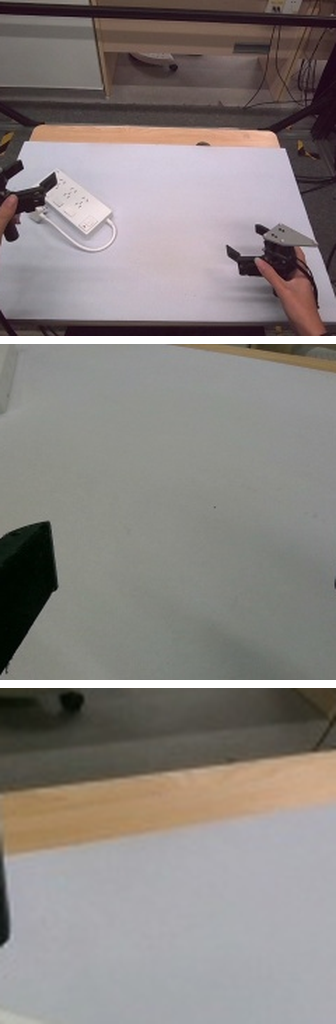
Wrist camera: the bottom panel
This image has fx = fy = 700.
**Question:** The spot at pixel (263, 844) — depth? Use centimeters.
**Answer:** 43.5 centimeters

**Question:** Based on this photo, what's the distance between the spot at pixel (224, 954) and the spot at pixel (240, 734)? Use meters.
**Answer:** 1.496 meters

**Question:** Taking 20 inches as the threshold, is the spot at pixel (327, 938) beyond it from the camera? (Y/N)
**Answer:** N

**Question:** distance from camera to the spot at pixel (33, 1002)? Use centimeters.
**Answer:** 33.5 centimeters

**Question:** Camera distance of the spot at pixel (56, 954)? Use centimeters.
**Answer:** 35.7 centimeters

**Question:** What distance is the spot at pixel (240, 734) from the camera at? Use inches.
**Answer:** 71.0 inches

